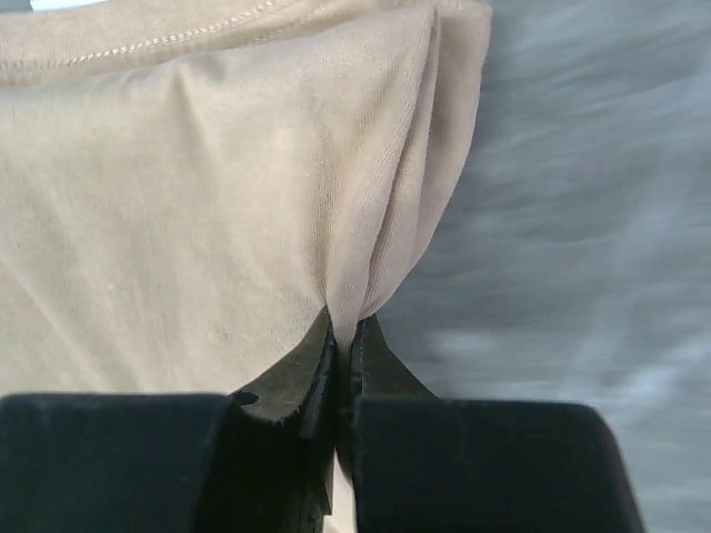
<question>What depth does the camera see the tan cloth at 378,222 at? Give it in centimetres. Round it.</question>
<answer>12 centimetres</answer>
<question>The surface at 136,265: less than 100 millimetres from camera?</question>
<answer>Nope</answer>
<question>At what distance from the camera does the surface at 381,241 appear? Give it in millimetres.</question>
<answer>127 millimetres</answer>
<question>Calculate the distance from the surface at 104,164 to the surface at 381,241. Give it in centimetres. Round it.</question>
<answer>11 centimetres</answer>
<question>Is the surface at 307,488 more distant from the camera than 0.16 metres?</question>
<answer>Nope</answer>
